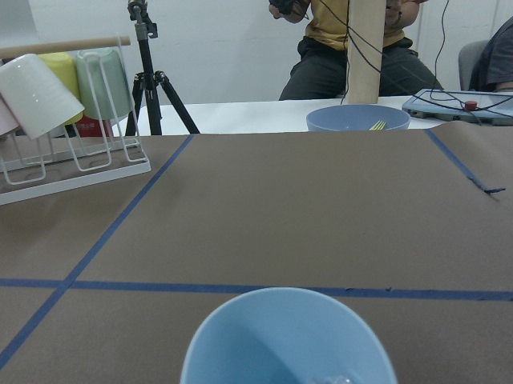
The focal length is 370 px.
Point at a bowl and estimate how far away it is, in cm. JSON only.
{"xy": [351, 116], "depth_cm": 80.8}
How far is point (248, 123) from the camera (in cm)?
107.0
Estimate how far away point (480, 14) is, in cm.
217.9
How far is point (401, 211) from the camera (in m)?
0.390
